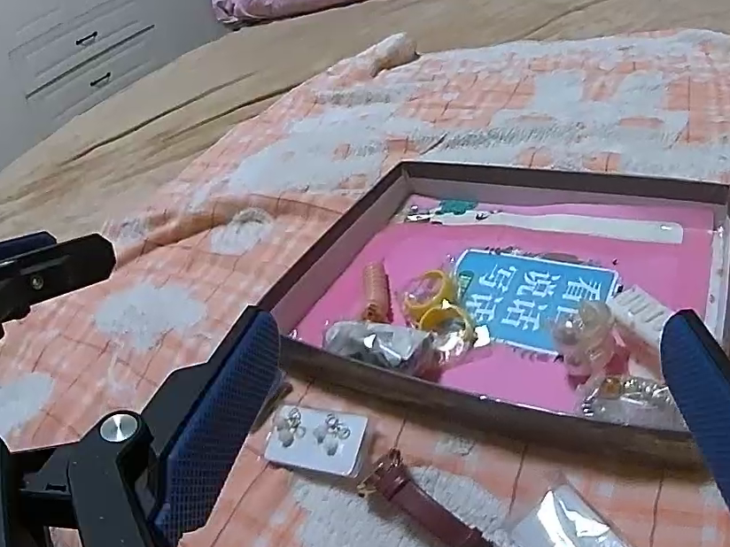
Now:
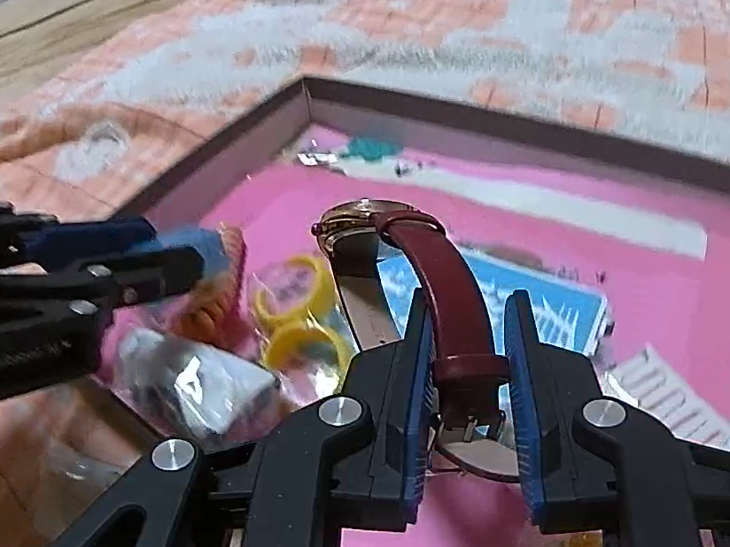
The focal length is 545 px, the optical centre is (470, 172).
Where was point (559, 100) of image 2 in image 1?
[580, 155]
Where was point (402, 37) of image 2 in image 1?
[460, 123]
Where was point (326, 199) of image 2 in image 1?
[433, 241]
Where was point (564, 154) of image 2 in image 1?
[584, 191]
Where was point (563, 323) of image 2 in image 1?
[592, 289]
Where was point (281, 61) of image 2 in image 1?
[373, 151]
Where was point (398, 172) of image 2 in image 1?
[478, 218]
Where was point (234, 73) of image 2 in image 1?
[337, 164]
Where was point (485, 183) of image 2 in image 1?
[536, 218]
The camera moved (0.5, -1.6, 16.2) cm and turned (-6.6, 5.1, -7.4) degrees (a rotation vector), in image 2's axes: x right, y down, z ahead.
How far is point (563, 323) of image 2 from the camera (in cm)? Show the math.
Same point in image 1: (592, 289)
Lens distortion: small
With the camera's turn undone = (592, 289) rotated by (6.6, -5.1, 7.4) degrees = (529, 235)
Shift in y = 235 − 323 = -88 px
Pixels from centre = 235 − 172 = 63 px
Depth = (focal length × move down − pixels from centre × move ahead) / shift = (545 × (-1.6) − 63 × 16.2) / (-88) = (-872 − 1020.6) / (-88) = -1892.6 / (-88) = 21.5 cm
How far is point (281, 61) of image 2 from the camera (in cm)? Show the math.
Same point in image 1: (373, 151)
Lens distortion: too large to triangulate
Depth ≈ 44.2 cm
